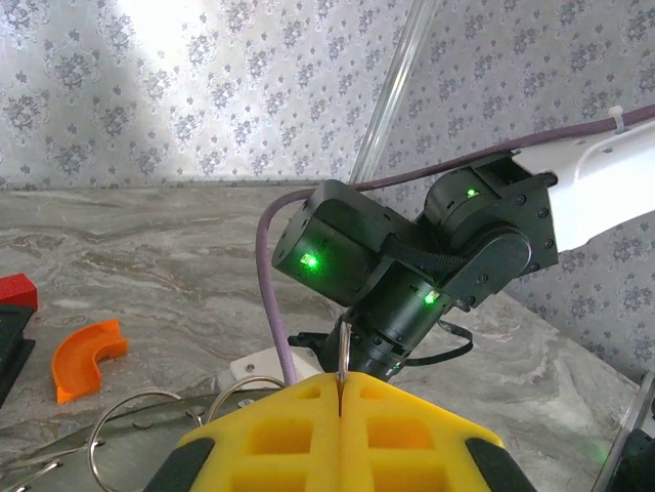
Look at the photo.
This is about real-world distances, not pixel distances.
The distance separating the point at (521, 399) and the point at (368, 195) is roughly 67.6 centimeters.
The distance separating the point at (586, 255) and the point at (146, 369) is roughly 74.5 centimeters.
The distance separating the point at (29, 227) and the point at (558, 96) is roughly 87.3 centimeters.
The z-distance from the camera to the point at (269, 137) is 83.3 centimeters.
